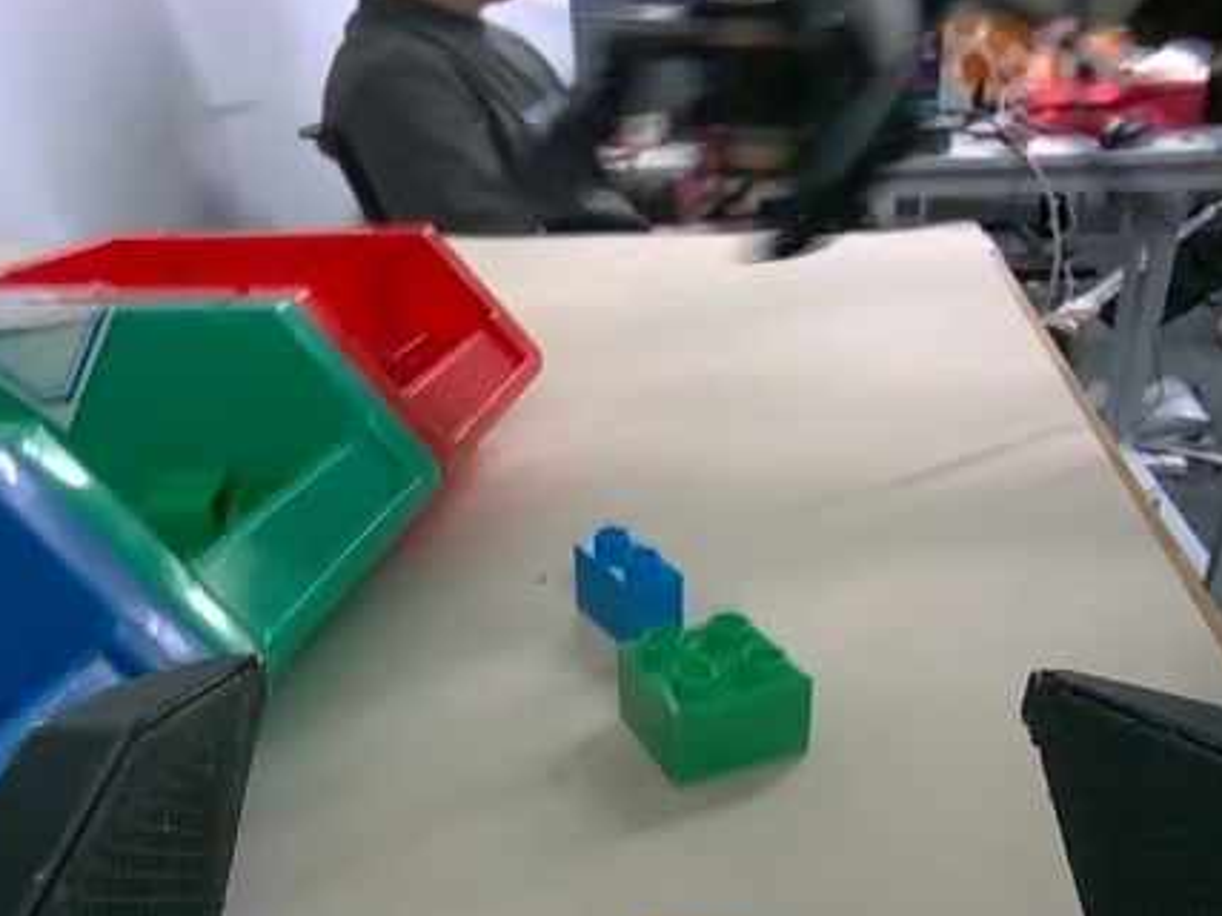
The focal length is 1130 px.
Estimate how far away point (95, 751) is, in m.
0.072
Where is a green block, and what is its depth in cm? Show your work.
Pixel: (714, 697)
Endpoints: (626, 717), (800, 672)
Size in pixels = √((800 - 626)² + (717 - 672)²) = 180 px
Actual size ≈ 4.0 cm
Depth = focal length · actual size / size in pixels = 1130 · 4.0 / 180 = 25.1 cm
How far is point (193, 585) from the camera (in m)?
0.225
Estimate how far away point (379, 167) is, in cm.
101.4
